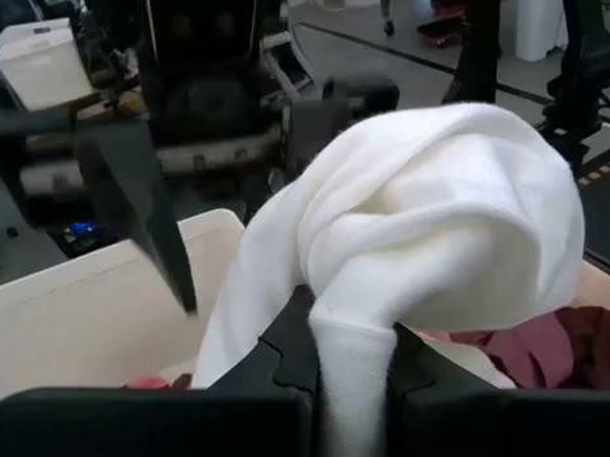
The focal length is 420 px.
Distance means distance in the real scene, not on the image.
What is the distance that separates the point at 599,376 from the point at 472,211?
0.464 m

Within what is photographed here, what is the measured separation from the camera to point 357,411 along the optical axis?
6.6cm

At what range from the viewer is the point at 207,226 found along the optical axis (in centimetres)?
49.7

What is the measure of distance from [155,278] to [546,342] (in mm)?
450

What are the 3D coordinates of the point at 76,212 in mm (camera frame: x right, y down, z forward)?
(-106, -8, 190)

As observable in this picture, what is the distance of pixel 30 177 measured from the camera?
0.171 metres

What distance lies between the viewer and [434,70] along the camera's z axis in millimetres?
2942

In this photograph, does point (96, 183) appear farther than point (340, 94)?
No

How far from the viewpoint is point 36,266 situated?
2289 mm

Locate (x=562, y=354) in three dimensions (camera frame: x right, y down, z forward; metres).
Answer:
(0.275, 0.134, 0.453)

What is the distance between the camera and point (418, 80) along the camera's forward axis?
289.0 cm

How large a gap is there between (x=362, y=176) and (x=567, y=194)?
56 mm

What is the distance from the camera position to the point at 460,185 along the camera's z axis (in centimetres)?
8.8

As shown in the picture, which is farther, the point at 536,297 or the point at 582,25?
the point at 582,25

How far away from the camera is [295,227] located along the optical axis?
110 millimetres

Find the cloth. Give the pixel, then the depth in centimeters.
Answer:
(427, 242), 8.6 centimeters

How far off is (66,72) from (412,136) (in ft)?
6.237

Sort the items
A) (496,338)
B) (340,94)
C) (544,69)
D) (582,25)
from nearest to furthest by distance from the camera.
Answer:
(340,94) < (496,338) < (582,25) < (544,69)
